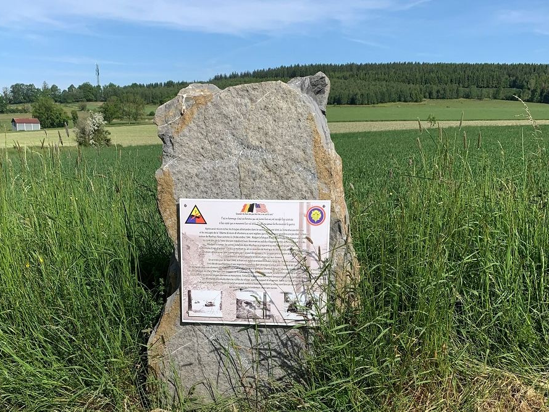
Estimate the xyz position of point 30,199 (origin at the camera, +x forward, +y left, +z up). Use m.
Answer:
(3.54, 2.05, 0.05)

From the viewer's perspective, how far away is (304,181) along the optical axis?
2658mm

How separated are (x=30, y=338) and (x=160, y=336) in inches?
36.5

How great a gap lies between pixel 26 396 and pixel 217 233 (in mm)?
1573

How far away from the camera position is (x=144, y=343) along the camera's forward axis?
2.99m

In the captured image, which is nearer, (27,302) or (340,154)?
(27,302)

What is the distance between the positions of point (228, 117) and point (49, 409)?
7.10ft

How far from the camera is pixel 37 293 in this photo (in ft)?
9.49

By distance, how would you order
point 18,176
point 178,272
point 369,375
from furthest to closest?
1. point 18,176
2. point 178,272
3. point 369,375

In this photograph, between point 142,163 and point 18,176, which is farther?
point 142,163

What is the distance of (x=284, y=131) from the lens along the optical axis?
105 inches

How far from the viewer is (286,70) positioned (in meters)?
75.8

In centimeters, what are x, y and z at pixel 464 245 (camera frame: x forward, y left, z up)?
(290, -127, -26)

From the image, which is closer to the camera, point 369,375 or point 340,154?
point 369,375

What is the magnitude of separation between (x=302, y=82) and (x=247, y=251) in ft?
4.78

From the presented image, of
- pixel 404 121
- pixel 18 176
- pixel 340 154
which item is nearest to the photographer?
pixel 18 176

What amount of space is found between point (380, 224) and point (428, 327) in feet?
2.60

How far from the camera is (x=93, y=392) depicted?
2.63 meters

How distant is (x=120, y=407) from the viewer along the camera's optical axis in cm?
263

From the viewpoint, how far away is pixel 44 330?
2871 millimetres

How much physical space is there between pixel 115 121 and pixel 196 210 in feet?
218

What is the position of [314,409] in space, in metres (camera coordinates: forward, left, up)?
(2.45, -0.23, -1.16)

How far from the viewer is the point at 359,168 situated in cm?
1399
